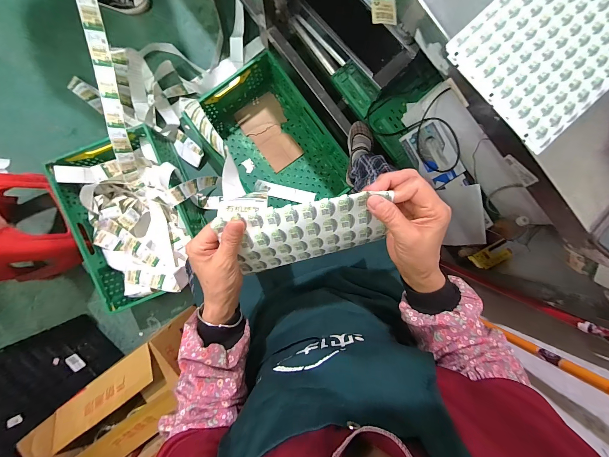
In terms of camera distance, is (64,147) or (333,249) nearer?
(333,249)

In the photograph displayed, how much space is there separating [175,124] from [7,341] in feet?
3.799

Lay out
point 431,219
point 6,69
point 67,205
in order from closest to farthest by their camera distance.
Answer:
1. point 431,219
2. point 67,205
3. point 6,69

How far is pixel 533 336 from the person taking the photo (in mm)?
633

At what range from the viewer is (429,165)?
900 mm

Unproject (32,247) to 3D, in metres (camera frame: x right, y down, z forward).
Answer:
(-0.895, 0.064, 0.847)

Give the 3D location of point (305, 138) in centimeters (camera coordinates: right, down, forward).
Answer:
(0.3, -39.8, 114.3)

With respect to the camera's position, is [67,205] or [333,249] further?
[67,205]

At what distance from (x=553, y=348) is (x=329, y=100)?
980mm

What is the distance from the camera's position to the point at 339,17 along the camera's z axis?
89.5 centimetres

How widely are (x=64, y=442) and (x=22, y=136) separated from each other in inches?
47.25

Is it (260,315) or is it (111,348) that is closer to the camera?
(260,315)

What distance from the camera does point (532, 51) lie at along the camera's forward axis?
380 millimetres

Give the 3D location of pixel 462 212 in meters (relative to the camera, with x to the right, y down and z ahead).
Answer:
(0.552, -0.056, 0.898)

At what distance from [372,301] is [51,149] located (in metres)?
1.477

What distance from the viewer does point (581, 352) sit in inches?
21.05

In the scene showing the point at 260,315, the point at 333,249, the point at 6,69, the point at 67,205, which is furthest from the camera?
the point at 6,69

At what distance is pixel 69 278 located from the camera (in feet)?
3.653

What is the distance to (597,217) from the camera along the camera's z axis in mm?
397

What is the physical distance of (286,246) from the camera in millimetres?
315

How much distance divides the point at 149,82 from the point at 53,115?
0.462 m

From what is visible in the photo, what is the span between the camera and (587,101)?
1.262ft

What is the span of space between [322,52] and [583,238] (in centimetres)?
95.8
